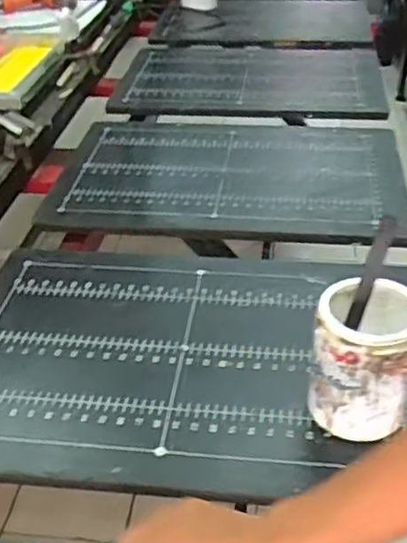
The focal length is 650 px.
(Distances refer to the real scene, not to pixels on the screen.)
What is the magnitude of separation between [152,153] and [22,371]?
0.63 m

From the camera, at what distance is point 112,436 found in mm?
679

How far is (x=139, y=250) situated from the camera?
0.99 m

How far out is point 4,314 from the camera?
34.06 inches

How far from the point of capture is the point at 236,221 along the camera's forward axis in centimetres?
105.5

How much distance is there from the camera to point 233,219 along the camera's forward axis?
1061 millimetres

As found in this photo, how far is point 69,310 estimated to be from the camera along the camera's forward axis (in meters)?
0.88

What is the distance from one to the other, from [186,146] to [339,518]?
0.99m

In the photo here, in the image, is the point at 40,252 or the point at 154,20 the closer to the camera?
the point at 40,252

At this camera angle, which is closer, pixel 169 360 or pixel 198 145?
pixel 169 360

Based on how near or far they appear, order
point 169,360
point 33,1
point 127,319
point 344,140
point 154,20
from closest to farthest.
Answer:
point 169,360 < point 127,319 < point 344,140 < point 154,20 < point 33,1

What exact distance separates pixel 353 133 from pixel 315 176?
0.23 meters

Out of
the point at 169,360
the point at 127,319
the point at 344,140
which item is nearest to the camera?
the point at 169,360

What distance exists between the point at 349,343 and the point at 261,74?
47.49 inches

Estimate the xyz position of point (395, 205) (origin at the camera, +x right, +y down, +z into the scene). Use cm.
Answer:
(31.3, -10.5, 106.7)

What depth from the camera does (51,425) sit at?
0.69 meters

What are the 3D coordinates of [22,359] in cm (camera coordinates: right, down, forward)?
(-22.1, 10.8, 79.0)

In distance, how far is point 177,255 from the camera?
96.8 cm

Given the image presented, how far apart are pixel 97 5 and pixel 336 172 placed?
150.0 cm

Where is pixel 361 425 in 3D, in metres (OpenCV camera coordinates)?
(0.159, 0.155, 0.639)

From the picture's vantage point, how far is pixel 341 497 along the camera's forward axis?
1.367ft

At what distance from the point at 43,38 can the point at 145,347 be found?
139.8 centimetres

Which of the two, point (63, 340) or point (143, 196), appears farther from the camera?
point (143, 196)
